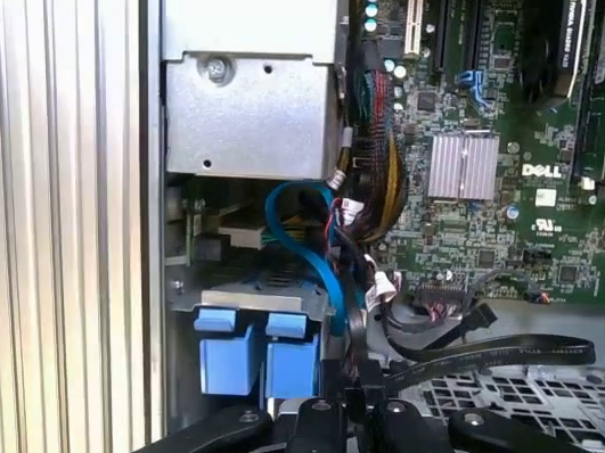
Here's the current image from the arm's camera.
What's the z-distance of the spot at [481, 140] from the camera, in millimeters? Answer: around 294 mm
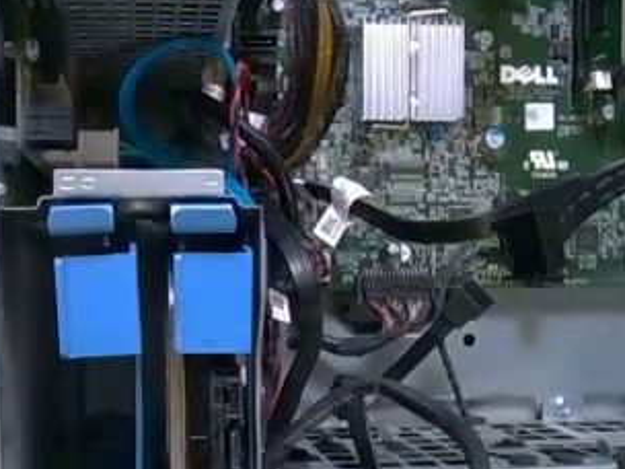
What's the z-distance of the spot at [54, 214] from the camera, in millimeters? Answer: around 196 mm
